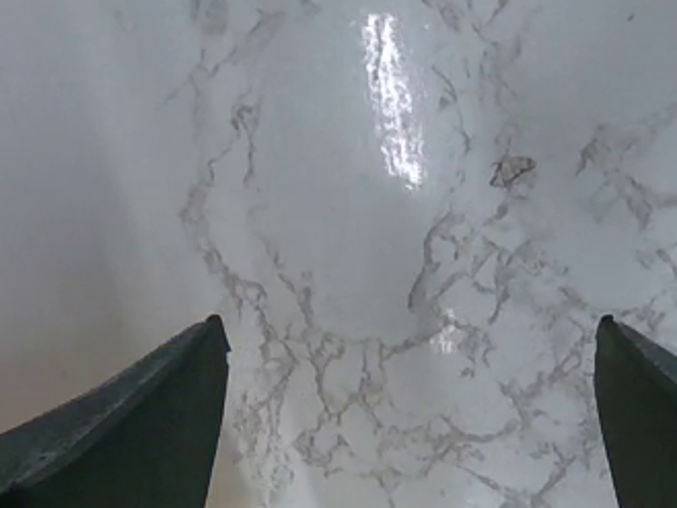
Out of pixel (527, 73) and pixel (488, 410), which one is the farther away?
A: pixel (488, 410)
B: pixel (527, 73)
=> A
Pixel (268, 70) — depth?
A: 15.1 cm
B: 22.8 cm
=> B
Where along the depth axis is pixel (200, 297), counting from the camera?
A: 57.1 cm
B: 26.7 cm
=> B
camera to pixel (293, 305) distance pls
A: 120.2 cm
B: 55.3 cm
C: 261.4 cm
D: 25.4 cm
=> D
Let me know the depth of pixel (120, 325).
A: 14.6 cm
B: 55.6 cm
C: 28.5 cm
=> C
